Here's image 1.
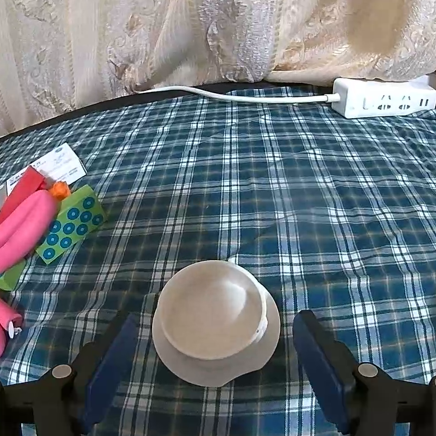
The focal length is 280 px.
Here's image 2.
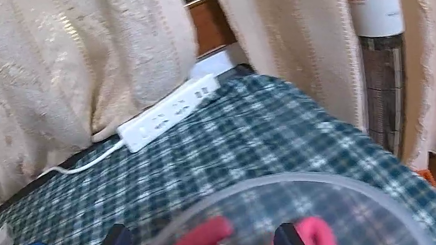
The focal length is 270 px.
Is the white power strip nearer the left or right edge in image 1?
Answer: Right.
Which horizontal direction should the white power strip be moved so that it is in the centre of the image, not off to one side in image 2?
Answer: Right.
